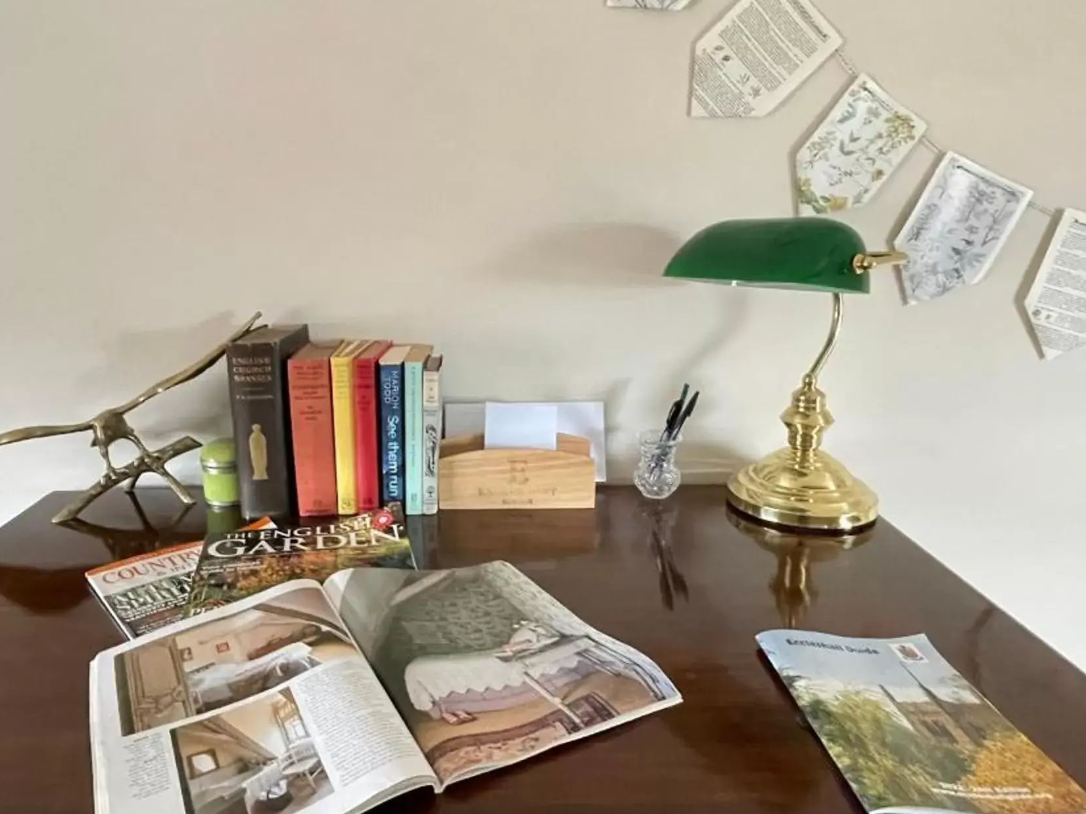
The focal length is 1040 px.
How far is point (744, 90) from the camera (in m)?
1.234
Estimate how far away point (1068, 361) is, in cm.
128.6
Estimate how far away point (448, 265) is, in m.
1.310
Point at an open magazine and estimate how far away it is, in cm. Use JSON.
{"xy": [336, 711], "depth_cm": 80.5}
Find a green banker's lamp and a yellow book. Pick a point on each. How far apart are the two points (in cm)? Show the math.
Green banker's lamp: pixel (807, 414), depth ≈ 118.3 cm
Yellow book: pixel (346, 424), depth ≈ 118.4 cm
Offset across the image ≈ 52.5 cm
Depth offset = 118.4 − 118.3 = 0.1 cm
Straight-line distance = √(offset across the image² + depth offset²) = √(52.5² + 0.1²) = 52.5 cm
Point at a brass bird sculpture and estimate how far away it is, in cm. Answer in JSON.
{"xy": [117, 431], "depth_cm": 124.7}
